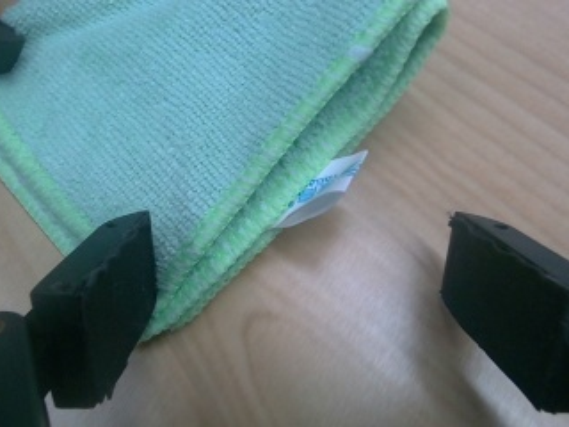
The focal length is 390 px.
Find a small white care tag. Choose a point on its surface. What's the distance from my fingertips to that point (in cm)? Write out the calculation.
Where the fingertips would meet: pixel (296, 235), depth: about 11.2 cm
Small white care tag: pixel (326, 189), depth: about 8.8 cm
Forward = object depth - fingertip depth = 8.8 - 11.2 = -2.4 cm
Right of the fingertips: about 0.5 cm
Down from the fingertips: about -1.2 cm
Straight-line distance = sqrt(forward^2 + right^2 + down^2) = sqrt((-2.4)^2 + 0.5^2 + (-1.2)^2) = 2.7 cm
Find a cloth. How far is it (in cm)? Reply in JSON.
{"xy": [173, 107], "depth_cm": 10.0}
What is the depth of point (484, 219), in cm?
8.3
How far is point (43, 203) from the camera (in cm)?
10.5
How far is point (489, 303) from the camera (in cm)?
7.4
